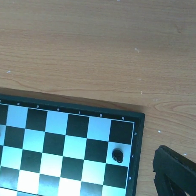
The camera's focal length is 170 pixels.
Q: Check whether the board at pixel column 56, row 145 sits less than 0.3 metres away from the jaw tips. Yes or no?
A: Yes.
